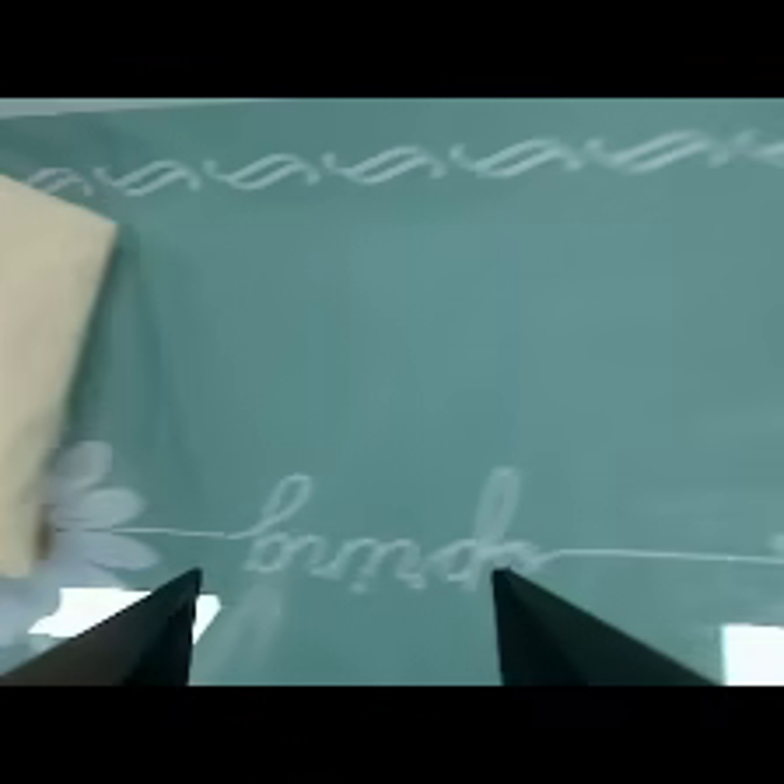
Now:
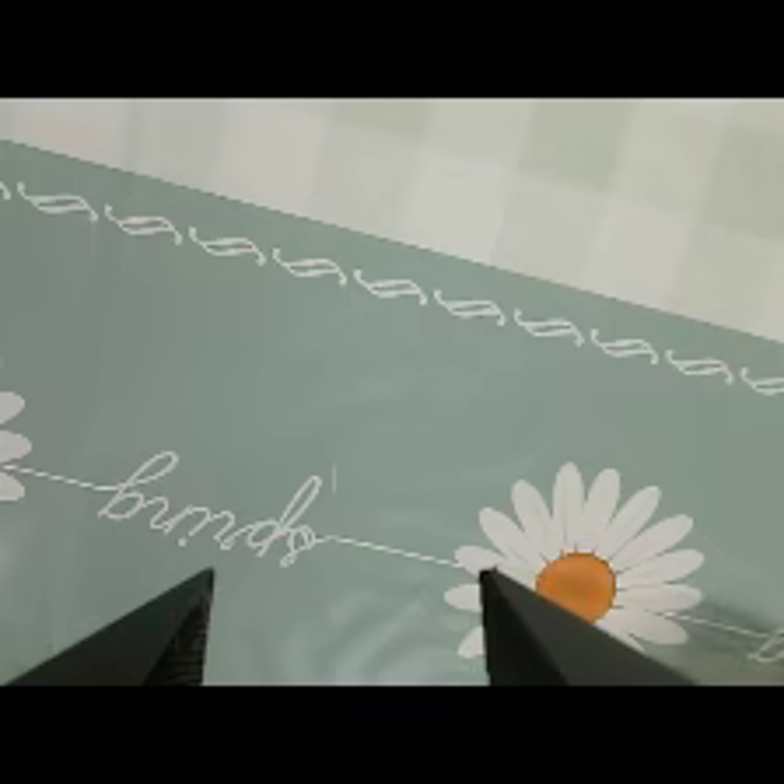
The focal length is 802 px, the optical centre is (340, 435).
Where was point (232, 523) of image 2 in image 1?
[416, 553]
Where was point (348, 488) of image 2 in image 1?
[564, 476]
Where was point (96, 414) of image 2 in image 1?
[200, 447]
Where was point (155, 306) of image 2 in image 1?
[223, 288]
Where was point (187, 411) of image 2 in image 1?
[307, 417]
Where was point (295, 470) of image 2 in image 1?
[478, 466]
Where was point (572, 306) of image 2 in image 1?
out of view
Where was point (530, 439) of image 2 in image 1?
out of view
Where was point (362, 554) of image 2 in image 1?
[611, 568]
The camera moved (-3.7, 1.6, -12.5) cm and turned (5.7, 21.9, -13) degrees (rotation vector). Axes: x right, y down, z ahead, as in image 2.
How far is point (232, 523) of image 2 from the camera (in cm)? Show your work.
In image 1: (416, 553)
Lens distortion: small
Without the rotation = (416, 553) rotated by (-5.7, -21.9, 13) degrees = (62, 622)
Parallax in x = 62 − 232 = -170 px
Pixels from centre = 62 − 340 = -278 px
Depth = (focal length × move right − pixels from centre × move ahead) ÷ parallax = (802 × (-3.7) − (-278) × (-12.5)) ÷ (-170) = (-2967.4 − 3475) ÷ (-170) = -6442.4 ÷ (-170) = 37.9 cm
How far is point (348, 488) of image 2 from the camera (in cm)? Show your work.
In image 1: (564, 476)
Lens distortion: small
Without the rotation = (564, 476) rotated by (-5.7, -21.9, 13) degrees = (231, 569)
Parallax in x = 231 − 348 = -117 px
Pixels from centre = 231 − 340 = -109 px
Depth = (focal length × move right − pixels from centre × move ahead) ÷ parallax = (802 × (-3.7) − (-109) × (-12.5)) ÷ (-117) = (-2967.4 − 1362.5) ÷ (-117) = -4329.9 ÷ (-117) = 37.0 cm
